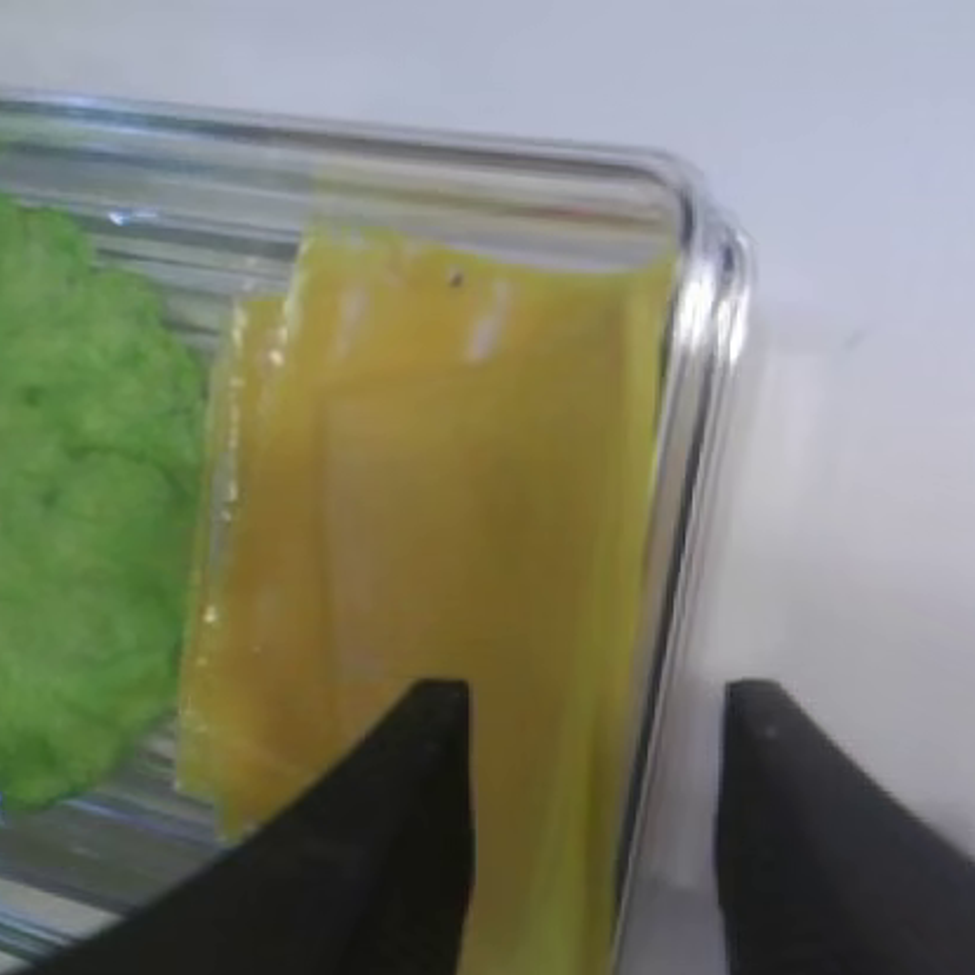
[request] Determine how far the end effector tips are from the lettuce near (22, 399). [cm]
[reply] 13.9
